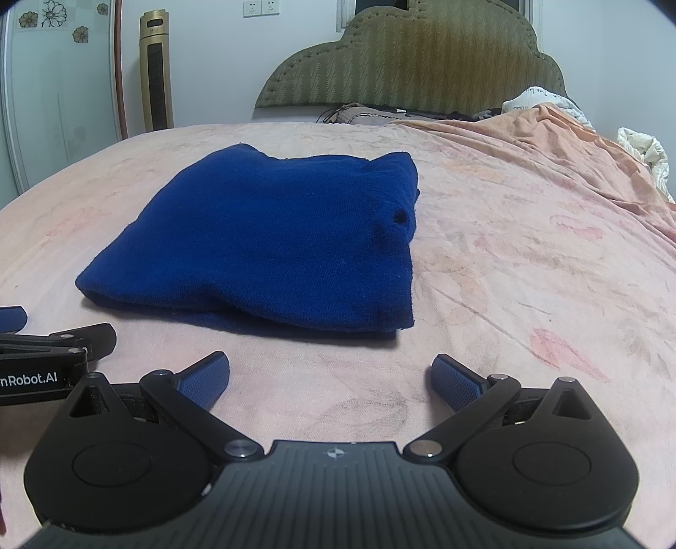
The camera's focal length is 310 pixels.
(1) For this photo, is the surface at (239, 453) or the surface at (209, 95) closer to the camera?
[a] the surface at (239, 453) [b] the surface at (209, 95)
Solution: a
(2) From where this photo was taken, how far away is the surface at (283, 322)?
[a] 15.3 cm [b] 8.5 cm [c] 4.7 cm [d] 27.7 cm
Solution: a
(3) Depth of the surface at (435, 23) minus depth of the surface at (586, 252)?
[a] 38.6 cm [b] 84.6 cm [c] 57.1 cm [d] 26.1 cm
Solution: b
